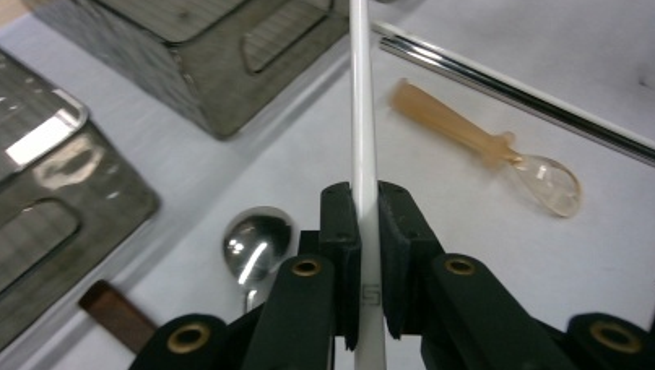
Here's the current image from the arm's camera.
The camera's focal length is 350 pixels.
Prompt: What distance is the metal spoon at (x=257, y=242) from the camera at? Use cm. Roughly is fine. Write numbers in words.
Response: Nineteen centimetres

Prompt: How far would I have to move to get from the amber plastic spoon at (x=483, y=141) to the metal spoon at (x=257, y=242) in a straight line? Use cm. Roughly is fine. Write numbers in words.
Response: Fourteen centimetres

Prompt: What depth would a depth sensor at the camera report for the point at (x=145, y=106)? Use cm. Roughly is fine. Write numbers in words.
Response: Twenty-five centimetres

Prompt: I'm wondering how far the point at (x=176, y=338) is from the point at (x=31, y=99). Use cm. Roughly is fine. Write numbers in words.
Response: Twenty-nine centimetres

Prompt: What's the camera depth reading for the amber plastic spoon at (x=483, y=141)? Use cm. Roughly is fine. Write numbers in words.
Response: Twenty-one centimetres

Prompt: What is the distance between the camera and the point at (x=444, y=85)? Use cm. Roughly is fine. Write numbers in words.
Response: Twenty-five centimetres

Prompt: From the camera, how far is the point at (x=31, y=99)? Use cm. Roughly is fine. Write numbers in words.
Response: Twenty-six centimetres

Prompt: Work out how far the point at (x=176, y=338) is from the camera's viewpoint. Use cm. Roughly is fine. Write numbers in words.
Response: Six centimetres

